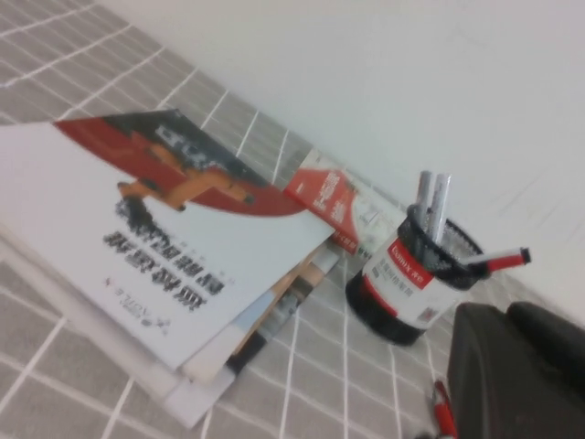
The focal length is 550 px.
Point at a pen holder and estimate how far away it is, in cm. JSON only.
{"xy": [413, 279], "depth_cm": 47.1}
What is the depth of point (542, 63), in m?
0.702
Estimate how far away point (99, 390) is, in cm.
29.5
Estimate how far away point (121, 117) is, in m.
0.519
